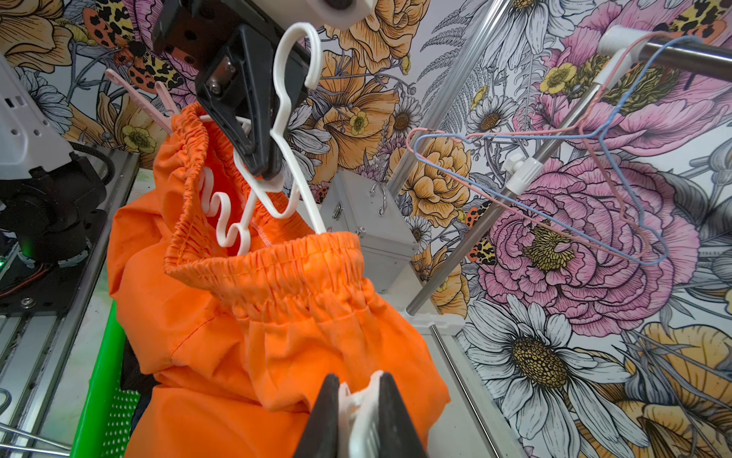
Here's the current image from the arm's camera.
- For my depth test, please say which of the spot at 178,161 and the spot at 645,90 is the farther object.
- the spot at 645,90
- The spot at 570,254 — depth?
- approximately 20.0 in
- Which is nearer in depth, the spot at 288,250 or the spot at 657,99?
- the spot at 288,250
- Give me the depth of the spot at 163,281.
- approximately 9.5 in
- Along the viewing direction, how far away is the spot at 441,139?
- approximately 31.5 in
